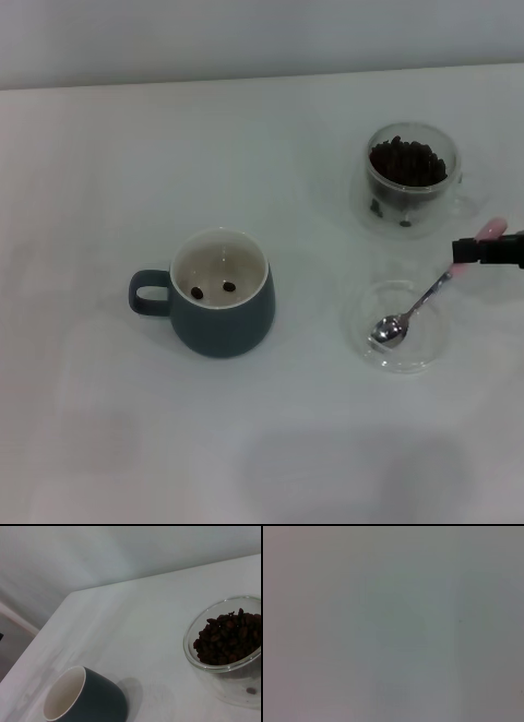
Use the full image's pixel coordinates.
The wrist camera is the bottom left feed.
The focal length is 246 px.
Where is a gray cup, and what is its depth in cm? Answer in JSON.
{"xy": [83, 699], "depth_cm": 28.4}
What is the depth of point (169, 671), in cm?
34.9
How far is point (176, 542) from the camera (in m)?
0.47
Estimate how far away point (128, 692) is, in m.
0.37
